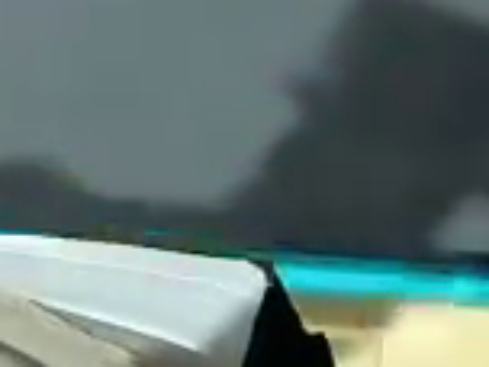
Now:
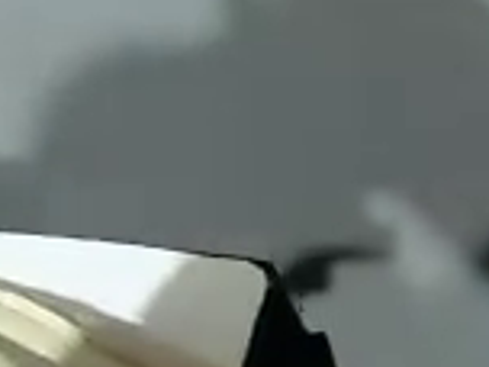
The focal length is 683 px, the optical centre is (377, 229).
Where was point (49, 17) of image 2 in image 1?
out of view
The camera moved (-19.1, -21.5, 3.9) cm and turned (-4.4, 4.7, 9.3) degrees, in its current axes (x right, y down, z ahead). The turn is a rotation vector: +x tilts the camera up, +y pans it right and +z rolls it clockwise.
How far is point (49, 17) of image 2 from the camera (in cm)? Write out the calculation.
Match in image 1: out of view, so can't triangulate
Depth by eye ≈ 28.6 cm
